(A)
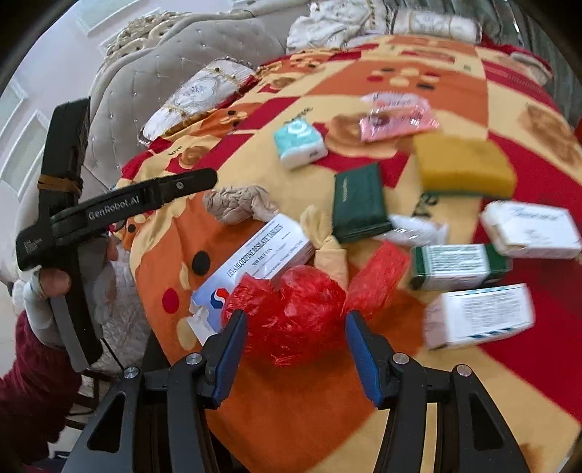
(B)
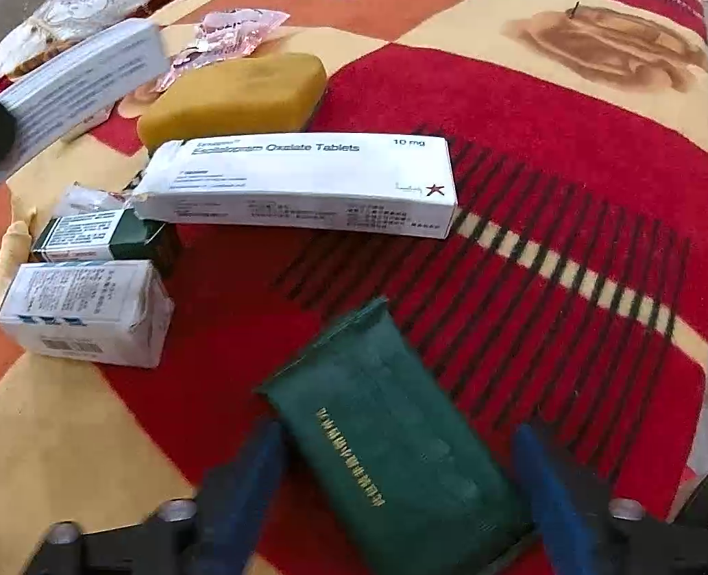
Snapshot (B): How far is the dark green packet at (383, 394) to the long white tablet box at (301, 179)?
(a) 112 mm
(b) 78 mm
(b)
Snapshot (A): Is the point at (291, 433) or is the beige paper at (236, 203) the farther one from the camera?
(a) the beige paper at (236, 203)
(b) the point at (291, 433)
(a)
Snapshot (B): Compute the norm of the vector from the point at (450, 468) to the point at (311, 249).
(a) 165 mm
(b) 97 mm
(b)
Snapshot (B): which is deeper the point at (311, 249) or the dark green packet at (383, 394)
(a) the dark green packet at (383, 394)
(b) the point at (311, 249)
(b)
